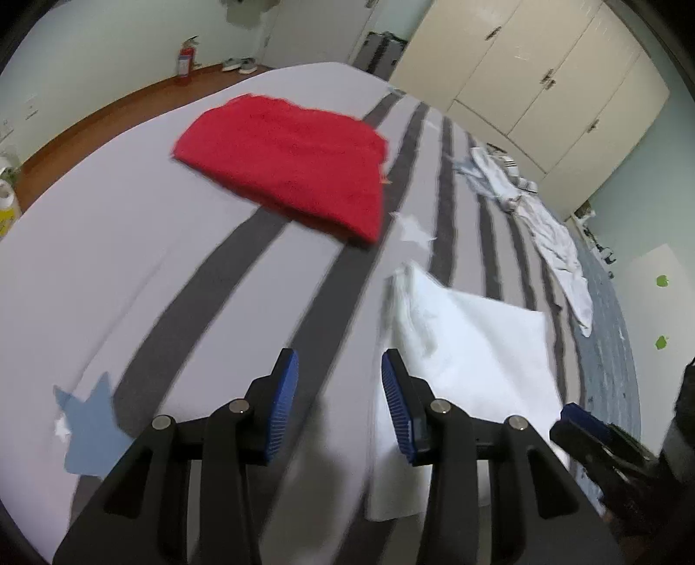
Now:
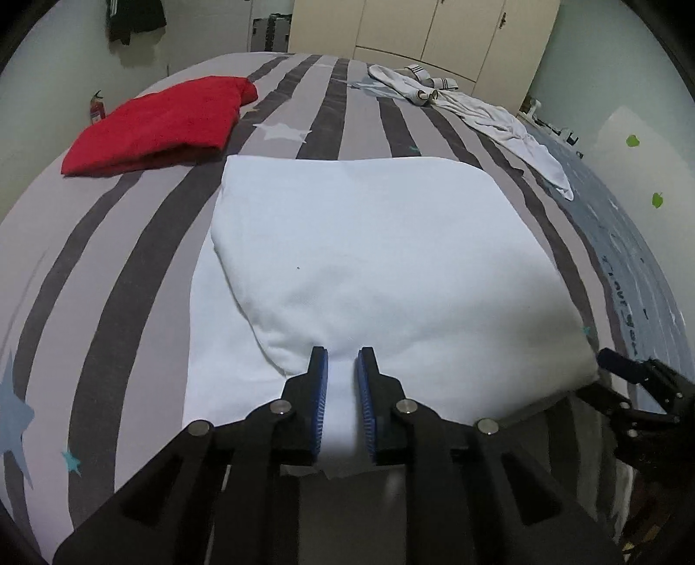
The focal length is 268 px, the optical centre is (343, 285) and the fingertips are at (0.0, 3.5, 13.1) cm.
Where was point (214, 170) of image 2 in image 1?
[363, 260]
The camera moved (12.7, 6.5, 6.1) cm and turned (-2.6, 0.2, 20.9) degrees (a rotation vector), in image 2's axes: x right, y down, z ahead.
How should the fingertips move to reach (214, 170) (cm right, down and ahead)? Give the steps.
Match in image 1: (363, 260)
Lens distortion: too large to triangulate
Depth ≈ 20.9 cm
Right of the camera ≈ -11.8 cm
Down from the camera ≈ -10.6 cm
Offset = (right, down, depth) - fingertips = (-11.8, -10.6, 20.9) - (0.0, 3.5, 13.1) = (-11.8, -14.1, 7.8) cm
If I closed now, would that point be between the fingertips? no
